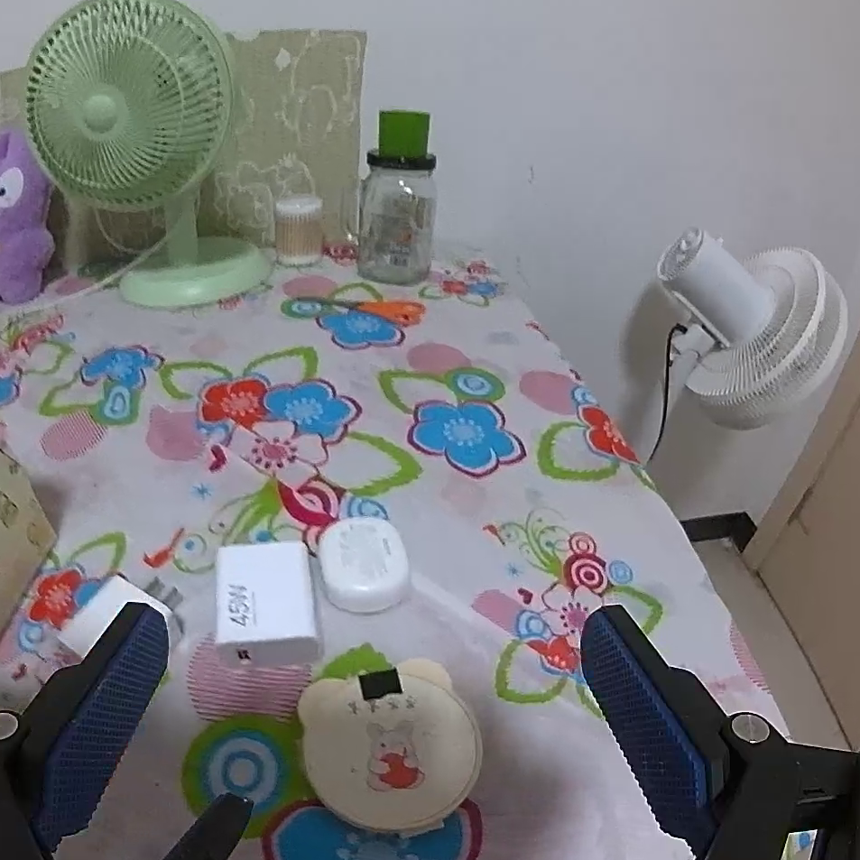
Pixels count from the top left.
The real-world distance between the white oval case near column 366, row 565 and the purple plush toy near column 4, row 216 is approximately 578 mm.
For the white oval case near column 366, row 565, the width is 43 mm.
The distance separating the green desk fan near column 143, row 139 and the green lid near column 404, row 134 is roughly 249 mm.
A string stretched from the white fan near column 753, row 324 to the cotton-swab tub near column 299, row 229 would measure 587 mm.
